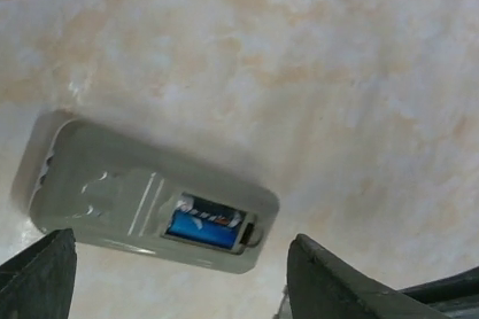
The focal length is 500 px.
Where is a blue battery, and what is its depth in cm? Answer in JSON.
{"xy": [207, 222], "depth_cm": 23.9}
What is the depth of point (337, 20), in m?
0.275
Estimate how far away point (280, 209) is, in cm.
29.8
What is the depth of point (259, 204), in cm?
25.6
